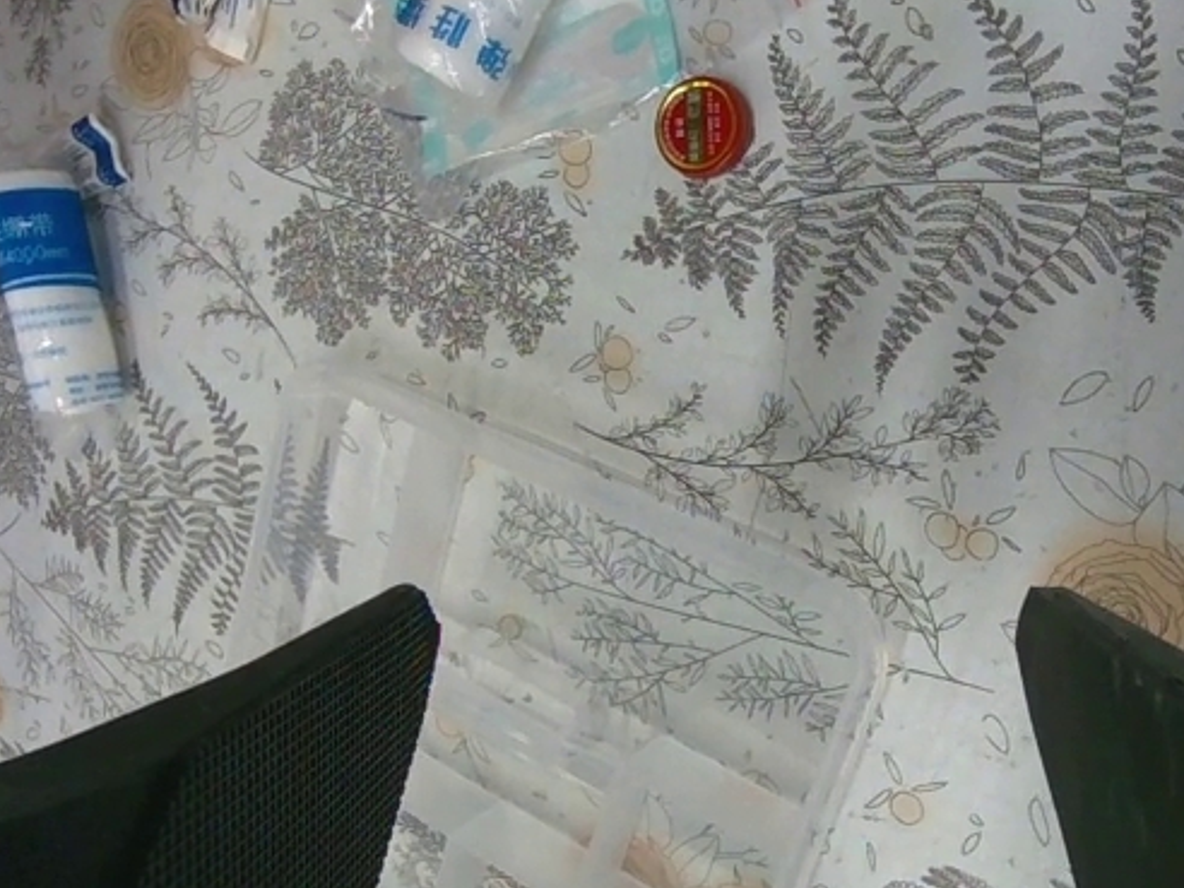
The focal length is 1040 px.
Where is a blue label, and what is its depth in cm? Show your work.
Location: (30, 217)
Edge pixels: (28, 188), (39, 284)
Size in pixels = √((39 − 28)² + (284 − 188)²) = 97 px
Physical size ≈ 3.2 cm
Distance = focal length × physical size ÷ size in pixels = 1040 × 3.2 ÷ 97 = 34.3 cm
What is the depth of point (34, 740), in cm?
43.5
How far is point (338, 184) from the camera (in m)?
0.336
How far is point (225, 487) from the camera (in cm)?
37.2
